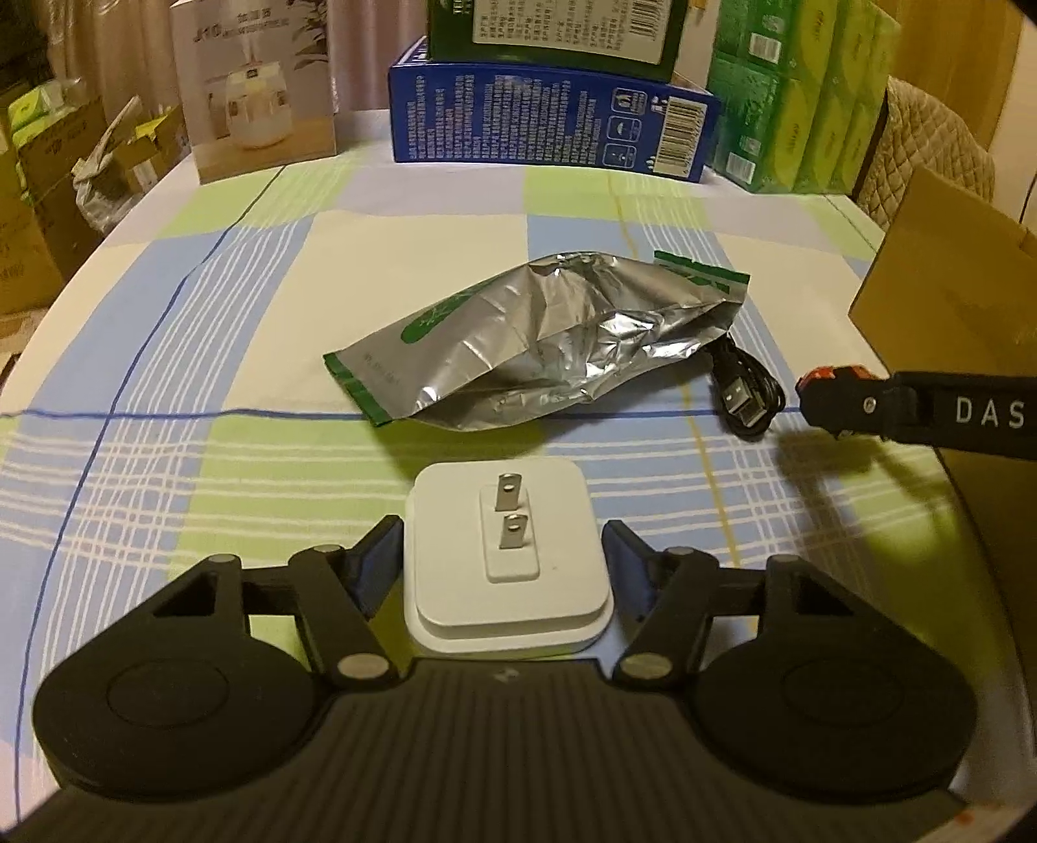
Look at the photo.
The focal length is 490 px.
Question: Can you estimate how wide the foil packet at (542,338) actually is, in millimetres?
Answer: 60

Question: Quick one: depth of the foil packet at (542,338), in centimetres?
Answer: 19.1

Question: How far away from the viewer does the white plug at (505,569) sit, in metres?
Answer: 0.122

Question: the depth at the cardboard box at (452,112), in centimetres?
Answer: 33.6

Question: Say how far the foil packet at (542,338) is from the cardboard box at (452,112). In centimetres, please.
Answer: 26.3

